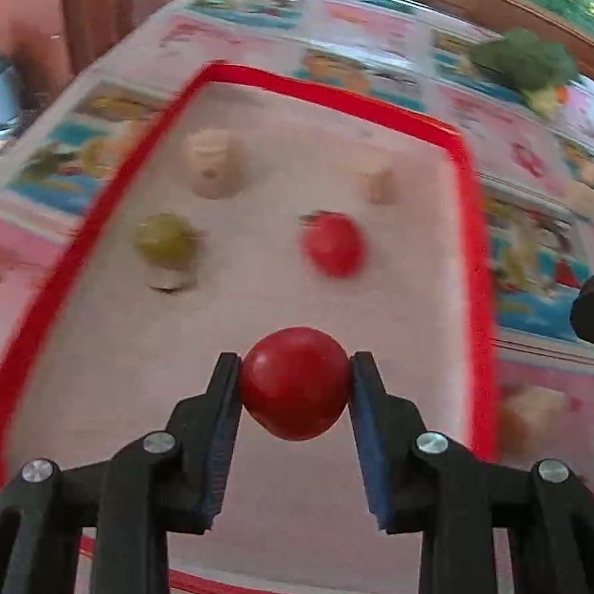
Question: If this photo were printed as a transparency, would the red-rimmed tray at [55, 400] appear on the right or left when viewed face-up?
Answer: left

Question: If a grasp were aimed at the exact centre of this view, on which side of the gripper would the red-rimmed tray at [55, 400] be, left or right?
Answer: left

